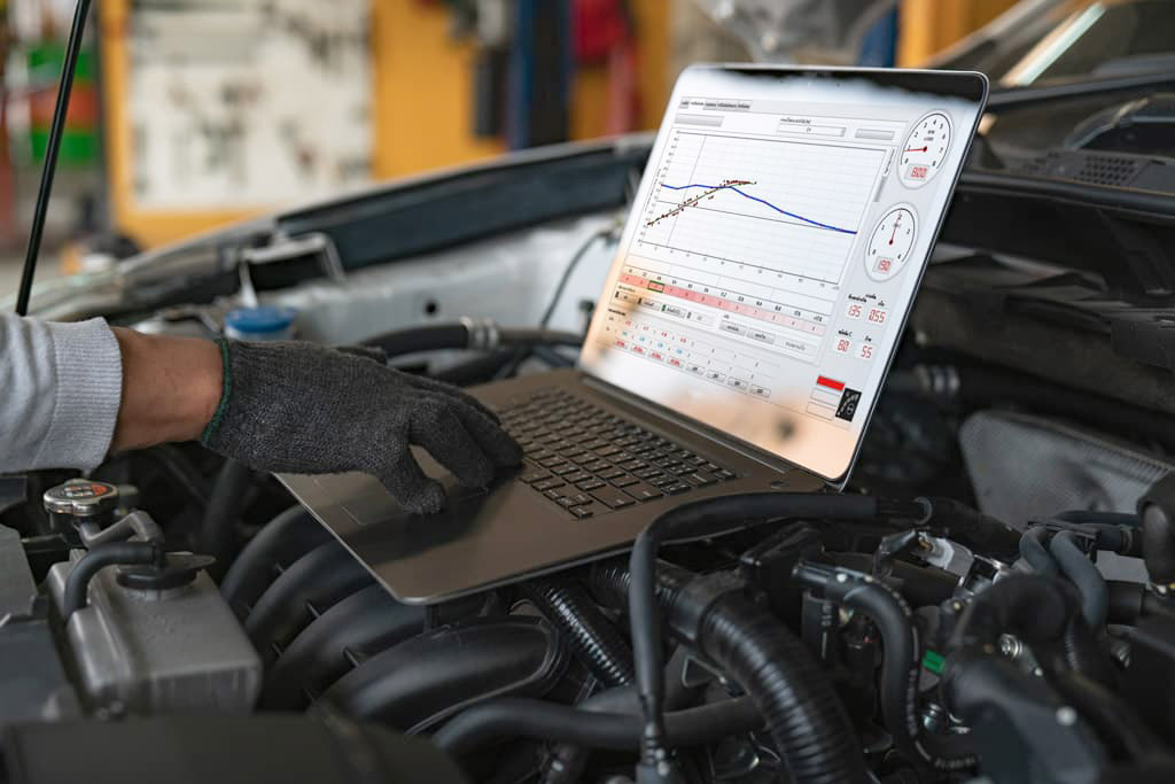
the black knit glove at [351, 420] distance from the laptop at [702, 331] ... 9.3 inches
